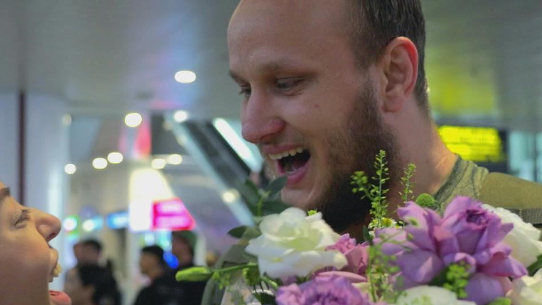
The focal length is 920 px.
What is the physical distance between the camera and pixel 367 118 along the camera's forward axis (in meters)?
1.58

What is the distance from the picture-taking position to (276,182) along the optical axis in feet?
4.03

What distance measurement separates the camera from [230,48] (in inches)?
66.2

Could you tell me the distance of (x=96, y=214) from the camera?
2578 cm

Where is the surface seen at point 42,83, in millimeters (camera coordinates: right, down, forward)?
(-2590, -785, 10300)

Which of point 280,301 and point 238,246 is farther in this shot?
point 238,246

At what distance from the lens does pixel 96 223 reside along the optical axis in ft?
84.9

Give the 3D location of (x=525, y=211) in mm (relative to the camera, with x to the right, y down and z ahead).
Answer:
(378, 89, 1405)

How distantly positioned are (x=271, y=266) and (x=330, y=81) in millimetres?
668

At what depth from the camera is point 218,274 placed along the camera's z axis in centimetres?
102

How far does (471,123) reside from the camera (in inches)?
535

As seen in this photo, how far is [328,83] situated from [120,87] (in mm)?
9369

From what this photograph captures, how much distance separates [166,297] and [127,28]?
7.88 ft

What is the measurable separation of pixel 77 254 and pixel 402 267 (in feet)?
29.0

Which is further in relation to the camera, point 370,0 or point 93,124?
point 93,124

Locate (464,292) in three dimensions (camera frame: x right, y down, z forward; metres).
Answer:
(0.19, 0.14, 0.90)

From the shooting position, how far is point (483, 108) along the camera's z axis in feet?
40.8

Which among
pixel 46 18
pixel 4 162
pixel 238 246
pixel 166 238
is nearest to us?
pixel 238 246

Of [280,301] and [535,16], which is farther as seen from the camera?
[535,16]

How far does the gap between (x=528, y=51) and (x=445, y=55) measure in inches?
31.1

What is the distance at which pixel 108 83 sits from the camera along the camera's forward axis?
1043cm

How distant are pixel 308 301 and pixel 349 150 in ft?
2.22

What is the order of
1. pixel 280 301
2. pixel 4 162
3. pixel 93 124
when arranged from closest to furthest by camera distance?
1. pixel 280 301
2. pixel 4 162
3. pixel 93 124
